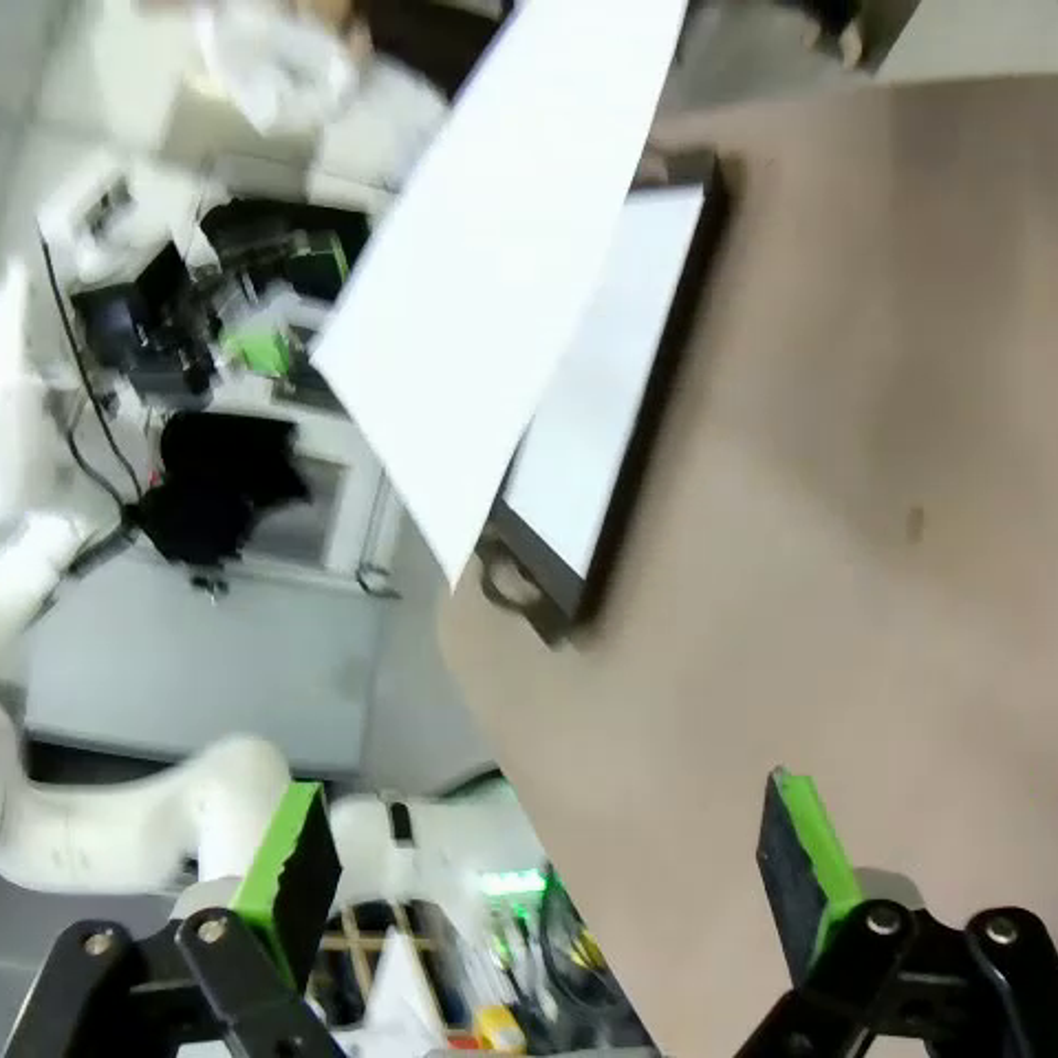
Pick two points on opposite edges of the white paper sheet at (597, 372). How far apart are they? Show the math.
Actual size ≈ 31.4 cm
Opposite edges: (544, 538), (656, 192)
Size in the image = √((656 - 544)² + (538 - 192)²) = 364 px
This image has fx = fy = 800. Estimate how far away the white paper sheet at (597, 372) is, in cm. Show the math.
Distance from the camera = focal length · actual size / size in the image = 800 · 31.4 / 364 = 69.0 cm
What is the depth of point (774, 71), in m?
1.87
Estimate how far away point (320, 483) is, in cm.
466.9
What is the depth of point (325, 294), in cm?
50.9
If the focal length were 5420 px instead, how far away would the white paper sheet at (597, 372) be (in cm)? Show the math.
Distance from the camera = focal length · actual size / size in the image = 5420 · 31.4 / 364 = 467.5 cm
